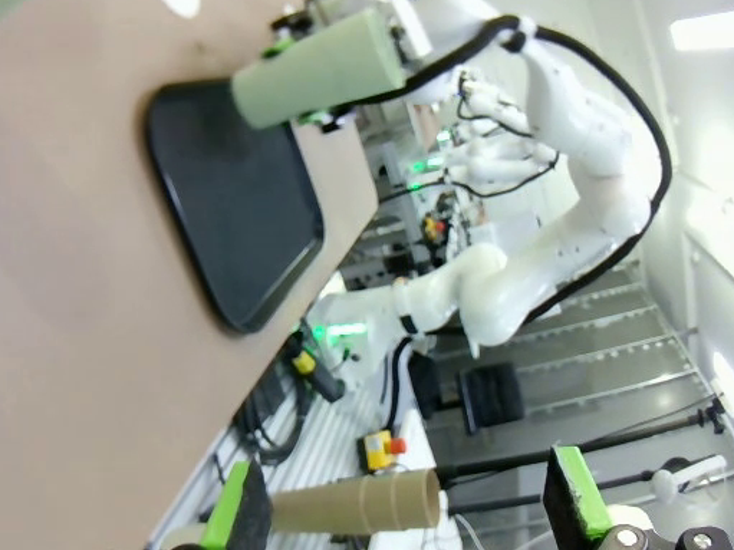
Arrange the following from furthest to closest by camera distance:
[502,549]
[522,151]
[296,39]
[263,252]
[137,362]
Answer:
[502,549], [522,151], [263,252], [296,39], [137,362]

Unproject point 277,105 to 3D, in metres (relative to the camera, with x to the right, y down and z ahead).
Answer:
(-0.094, -0.180, 0.529)

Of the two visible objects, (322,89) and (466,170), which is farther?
(466,170)

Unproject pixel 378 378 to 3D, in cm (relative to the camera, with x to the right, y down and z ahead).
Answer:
(2.9, 26.0, 129.9)

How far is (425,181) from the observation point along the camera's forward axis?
287.3cm

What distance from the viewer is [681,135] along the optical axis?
142.99 inches

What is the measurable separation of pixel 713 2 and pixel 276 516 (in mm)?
3746

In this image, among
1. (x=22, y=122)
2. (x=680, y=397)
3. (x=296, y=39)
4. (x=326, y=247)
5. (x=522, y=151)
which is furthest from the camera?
(x=680, y=397)

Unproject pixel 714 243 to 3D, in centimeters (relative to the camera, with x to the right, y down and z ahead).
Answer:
(272.3, -26.0, 347.0)

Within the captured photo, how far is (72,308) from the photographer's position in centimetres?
31.9

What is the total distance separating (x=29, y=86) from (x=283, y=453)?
0.658 m

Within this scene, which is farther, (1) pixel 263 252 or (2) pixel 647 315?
(2) pixel 647 315

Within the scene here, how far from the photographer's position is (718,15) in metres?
2.496

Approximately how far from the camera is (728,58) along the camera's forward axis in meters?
2.632

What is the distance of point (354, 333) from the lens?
40.91 inches

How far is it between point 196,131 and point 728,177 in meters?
3.803

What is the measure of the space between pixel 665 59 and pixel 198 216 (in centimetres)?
429.2

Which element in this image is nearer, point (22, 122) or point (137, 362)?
point (22, 122)

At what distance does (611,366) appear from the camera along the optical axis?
13.630 ft

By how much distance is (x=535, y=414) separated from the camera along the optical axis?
385.1cm

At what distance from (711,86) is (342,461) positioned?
11.781 ft

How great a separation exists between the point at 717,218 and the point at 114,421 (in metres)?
4.193

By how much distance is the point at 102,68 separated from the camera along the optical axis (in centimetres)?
38.6
